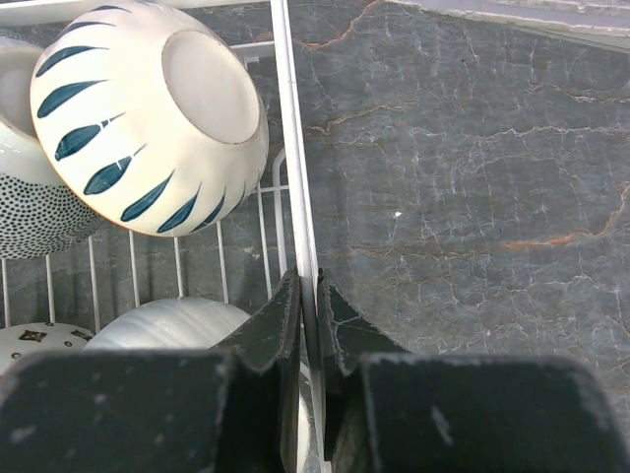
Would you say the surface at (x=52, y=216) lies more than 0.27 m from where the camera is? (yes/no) No
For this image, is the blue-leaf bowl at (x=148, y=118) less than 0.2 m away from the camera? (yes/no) Yes
